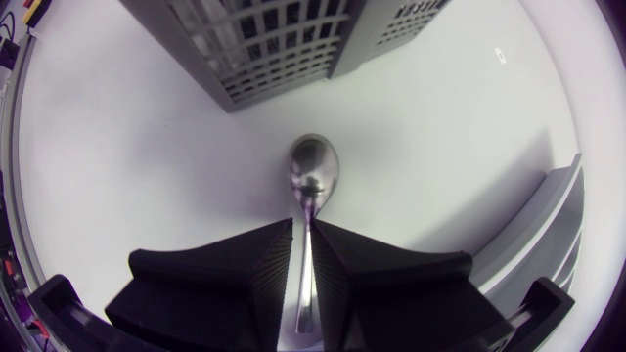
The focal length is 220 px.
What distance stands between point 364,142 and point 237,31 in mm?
94

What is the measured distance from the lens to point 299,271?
121mm

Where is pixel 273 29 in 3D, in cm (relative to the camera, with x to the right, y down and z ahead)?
(-1.0, -4.3, 6.2)

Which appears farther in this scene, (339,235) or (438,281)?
(339,235)

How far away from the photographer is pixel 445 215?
129mm

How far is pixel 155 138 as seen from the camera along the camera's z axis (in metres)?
0.118

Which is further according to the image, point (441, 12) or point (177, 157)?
point (441, 12)

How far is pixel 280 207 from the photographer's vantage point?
0.122 metres

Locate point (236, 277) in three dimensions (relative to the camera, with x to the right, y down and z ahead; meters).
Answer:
(-0.013, 0.022, 0.038)

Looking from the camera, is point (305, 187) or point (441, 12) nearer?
point (305, 187)

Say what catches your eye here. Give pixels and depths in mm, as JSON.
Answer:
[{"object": "metal spoon", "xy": [312, 171], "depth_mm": 108}]

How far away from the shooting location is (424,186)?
129 millimetres

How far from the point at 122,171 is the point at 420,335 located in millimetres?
172

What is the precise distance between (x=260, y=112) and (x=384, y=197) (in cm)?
8.8

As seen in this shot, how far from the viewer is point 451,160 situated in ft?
0.431

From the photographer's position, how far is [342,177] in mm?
125

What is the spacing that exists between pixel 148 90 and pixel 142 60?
30 millimetres

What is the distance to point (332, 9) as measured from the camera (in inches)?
2.41
